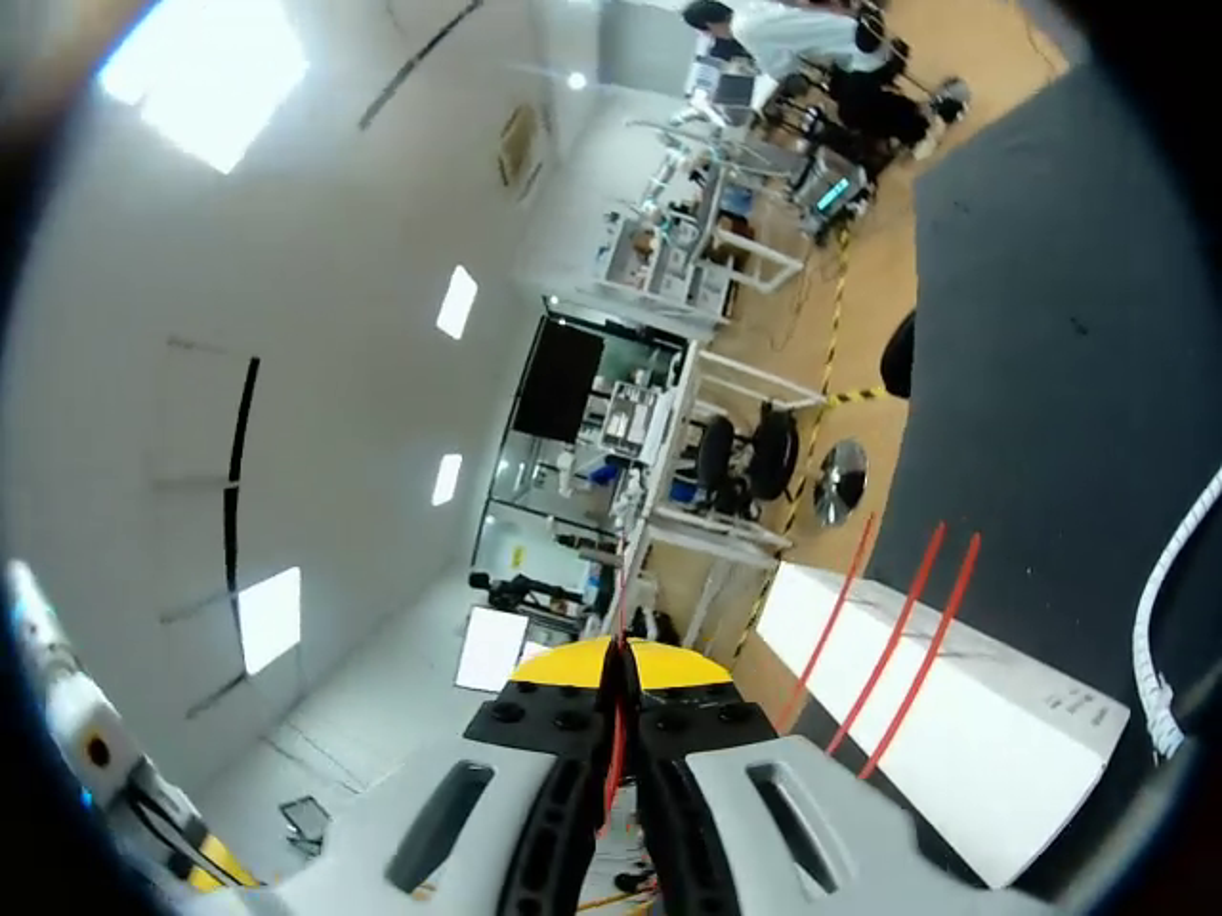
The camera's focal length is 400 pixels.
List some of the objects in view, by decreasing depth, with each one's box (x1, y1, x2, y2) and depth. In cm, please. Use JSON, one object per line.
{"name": "white workbench", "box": [691, 162, 804, 294], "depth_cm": 294.8}
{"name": "black office chair", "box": [695, 403, 800, 521], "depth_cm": 269.7}
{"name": "black monitor", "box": [512, 323, 603, 443], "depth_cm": 204.5}
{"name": "white workbench", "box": [601, 342, 821, 634], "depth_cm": 202.0}

